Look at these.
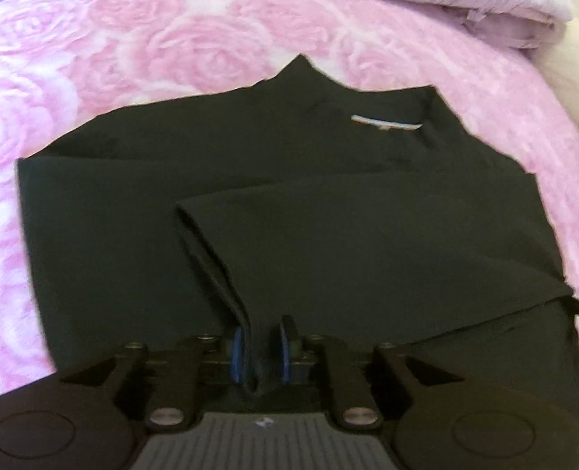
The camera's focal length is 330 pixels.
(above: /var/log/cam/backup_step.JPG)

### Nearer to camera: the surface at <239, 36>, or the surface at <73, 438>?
the surface at <73, 438>

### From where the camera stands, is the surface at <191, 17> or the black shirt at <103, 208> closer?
the black shirt at <103, 208>

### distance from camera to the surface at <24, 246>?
138 millimetres

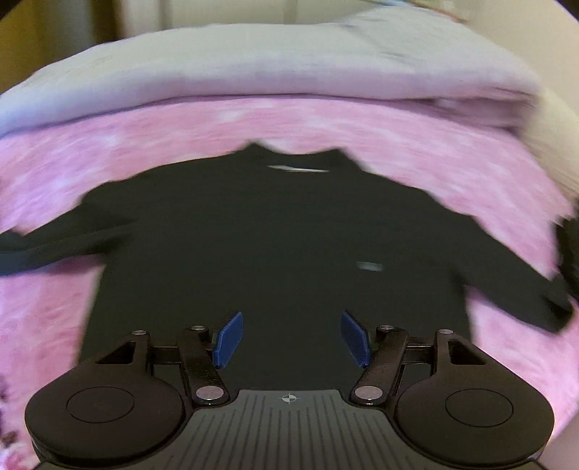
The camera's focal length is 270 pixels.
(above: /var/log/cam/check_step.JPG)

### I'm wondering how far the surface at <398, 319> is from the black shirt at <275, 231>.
188 millimetres

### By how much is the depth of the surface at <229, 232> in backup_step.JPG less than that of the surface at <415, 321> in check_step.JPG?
117 millimetres

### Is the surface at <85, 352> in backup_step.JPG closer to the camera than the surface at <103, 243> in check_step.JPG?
yep

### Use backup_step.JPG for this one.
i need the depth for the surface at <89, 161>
160 millimetres

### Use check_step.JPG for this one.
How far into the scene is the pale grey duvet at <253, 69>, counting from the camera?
489 millimetres

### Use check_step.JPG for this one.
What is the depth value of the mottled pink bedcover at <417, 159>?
488 millimetres

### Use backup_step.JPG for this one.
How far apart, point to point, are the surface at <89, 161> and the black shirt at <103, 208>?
33 millimetres

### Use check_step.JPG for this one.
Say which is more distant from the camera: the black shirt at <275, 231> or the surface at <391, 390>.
the black shirt at <275, 231>

